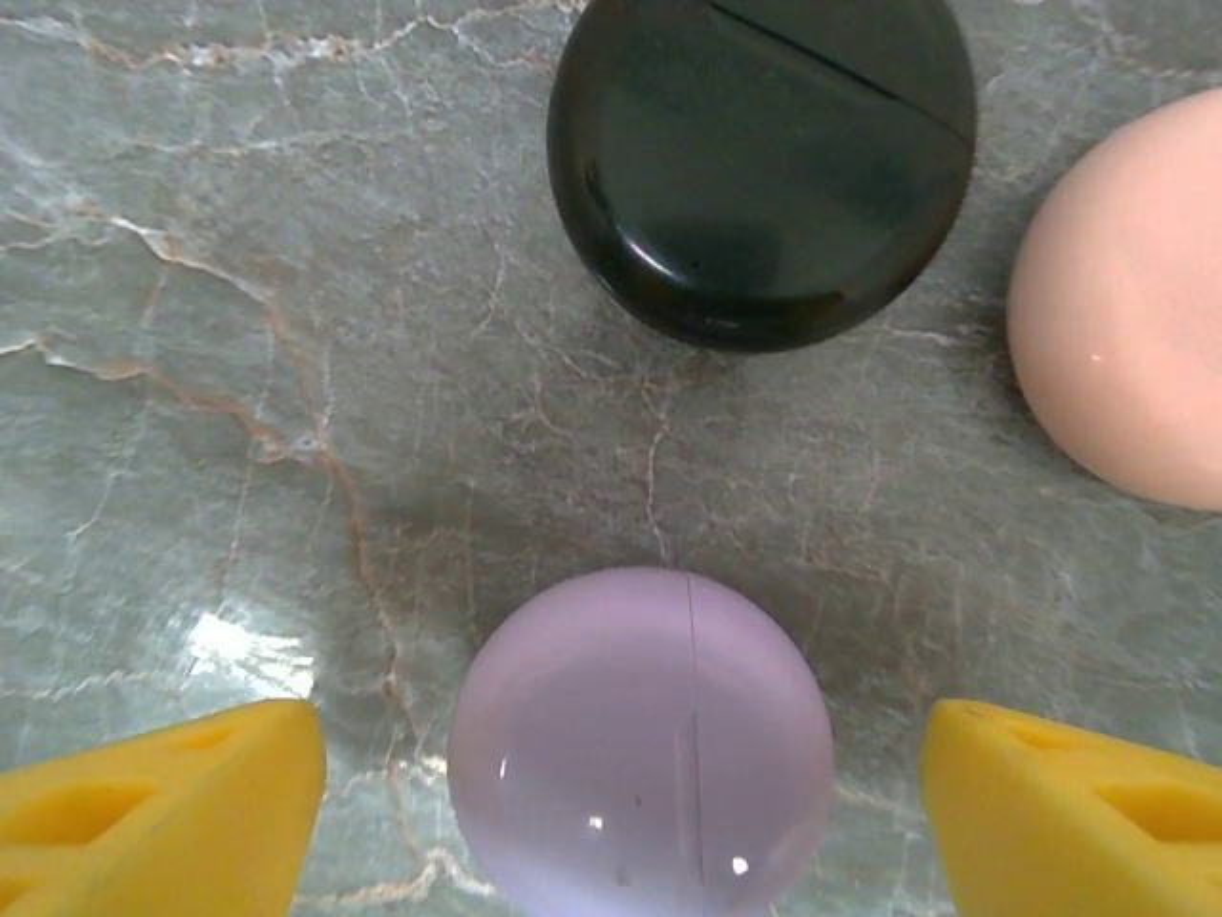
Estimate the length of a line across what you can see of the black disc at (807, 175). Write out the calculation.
Physical span ≈ 4.7 cm
Edge pixels: (550, 175), (969, 175)
Apparent span = 969 - 550 = 419 px
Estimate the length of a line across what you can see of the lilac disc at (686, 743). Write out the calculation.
Physical span ≈ 4.6 cm
Edge pixels: (449, 743), (831, 743)
Apparent span = 831 - 449 = 382 px
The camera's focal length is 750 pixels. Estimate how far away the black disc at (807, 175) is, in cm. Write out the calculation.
Distance from the camera = focal length * physical span / apparent span = 750 * 4.7 / 419 = 8.4 cm
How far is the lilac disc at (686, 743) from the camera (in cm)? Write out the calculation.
Distance from the camera = focal length * physical span / apparent span = 750 * 4.6 / 382 = 9.0 cm
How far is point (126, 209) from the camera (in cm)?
10.2
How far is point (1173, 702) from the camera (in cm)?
10.6
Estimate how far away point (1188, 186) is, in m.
0.08
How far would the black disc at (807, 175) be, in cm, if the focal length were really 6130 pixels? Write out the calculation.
Distance from the camera = focal length * physical span / apparent span = 6130 * 4.7 / 419 = 68.8 cm
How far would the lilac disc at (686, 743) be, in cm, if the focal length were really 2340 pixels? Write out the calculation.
Distance from the camera = focal length * physical span / apparent span = 2340 * 4.6 / 382 = 28.2 cm
